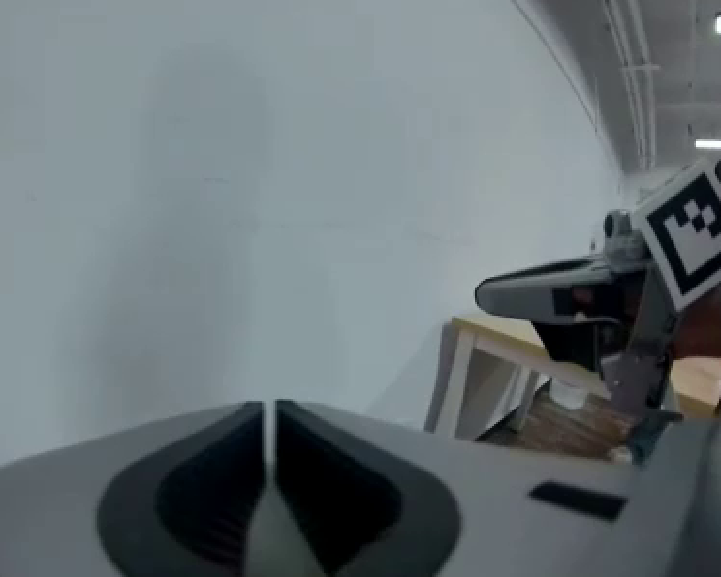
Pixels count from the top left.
> What's the length of the vector from the white wall @ (125, 117) to the surface at (157, 347)?
Straight line: 376 mm.
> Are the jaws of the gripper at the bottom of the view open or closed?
Closed, or nearly so
> Range to the white wall @ (125, 117)?
It's 281 mm away.
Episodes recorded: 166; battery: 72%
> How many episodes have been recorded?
166 episodes
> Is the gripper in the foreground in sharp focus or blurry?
Blurry
> Find the distance between the surface at (146, 322) and the camera.
That's 378 mm.
> What's the z-distance of the surface at (501, 121) from the camera?
918 mm, roughly.
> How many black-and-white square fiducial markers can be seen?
One
